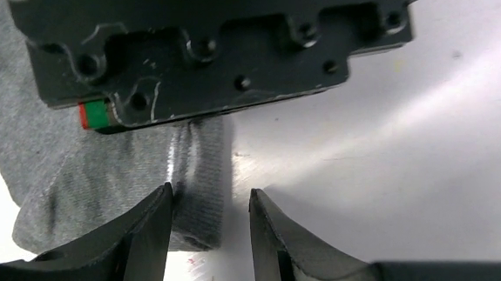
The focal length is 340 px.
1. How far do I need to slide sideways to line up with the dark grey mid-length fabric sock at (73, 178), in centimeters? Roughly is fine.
Left 7 cm.
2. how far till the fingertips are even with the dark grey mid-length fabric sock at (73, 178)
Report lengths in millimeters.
About 14 mm.
